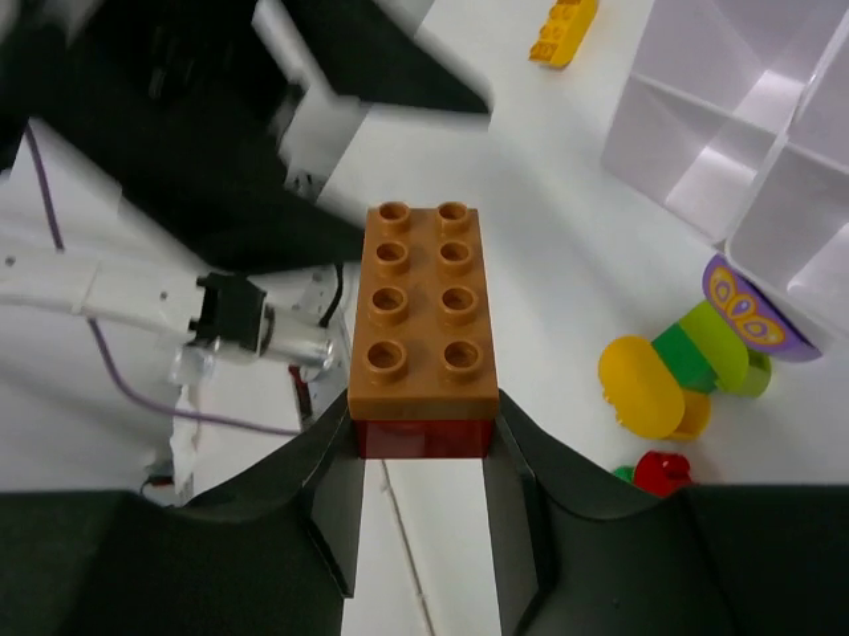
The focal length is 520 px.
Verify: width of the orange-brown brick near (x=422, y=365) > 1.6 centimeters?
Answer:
yes
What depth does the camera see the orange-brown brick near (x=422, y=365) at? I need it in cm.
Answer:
11.4 centimeters
